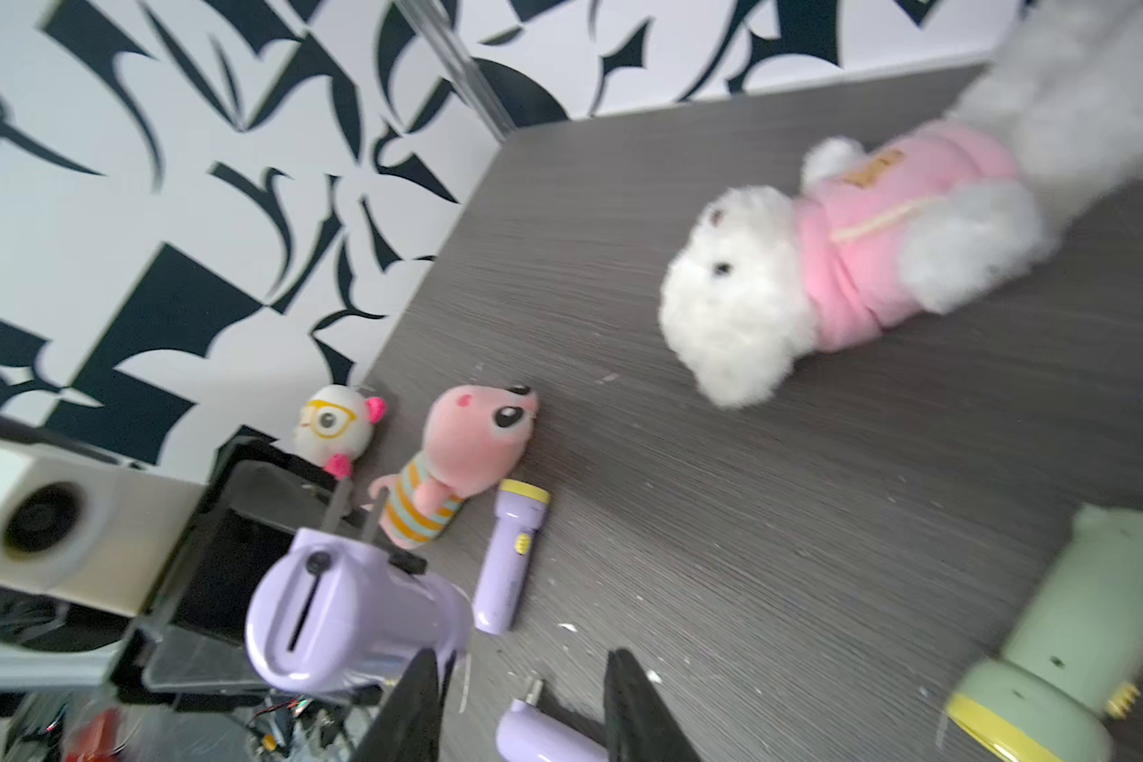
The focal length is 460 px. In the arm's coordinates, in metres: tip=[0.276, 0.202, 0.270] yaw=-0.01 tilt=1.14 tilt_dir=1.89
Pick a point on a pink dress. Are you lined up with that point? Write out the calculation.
Pink dress: at (856, 210)
Going straight down, the gripper lands at: (781, 706)
Offset right in the picture ≈ 0.121 m
Offset up in the picture ≈ 0.230 m
Picture right, in the arm's axes = (cos(yaw), sin(yaw)) = (cos(-0.01), sin(-0.01)) = (1.000, -0.010)
Picture up, in the arm's axes = (-sin(yaw), cos(yaw)) = (0.010, 1.000)
Move = offset right × picture right + offset up × picture up = 0.121 × (1.000, -0.010) + 0.230 × (0.010, 1.000) = (0.123, 0.229) m
Target = tip + move = (0.276, 0.202) + (0.123, 0.229) = (0.399, 0.431) m
Distance to move = √(0.123² + 0.229²) = 0.260 m
Lined up (within 0.02 m)? 0.260 ≥ 0.02, so no
